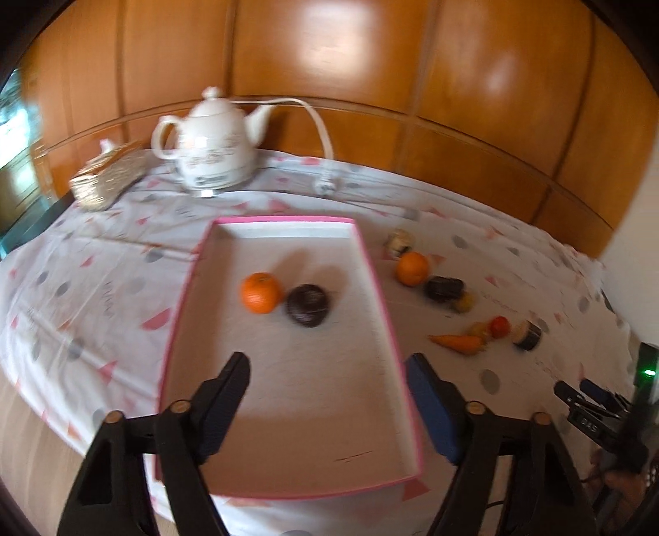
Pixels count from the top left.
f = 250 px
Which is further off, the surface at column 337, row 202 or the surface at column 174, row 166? Between the surface at column 337, row 202 and the surface at column 174, row 166, the greater distance from the camera belongs to the surface at column 174, row 166.
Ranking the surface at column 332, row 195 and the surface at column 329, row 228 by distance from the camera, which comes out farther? Comparing how far the surface at column 332, row 195 and the surface at column 329, row 228 are from the camera, the farther is the surface at column 332, row 195.
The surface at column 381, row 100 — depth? The photo places the surface at column 381, row 100 at a depth of 15.1in.
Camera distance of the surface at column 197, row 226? Looking through the camera, the surface at column 197, row 226 is about 13.1in away.
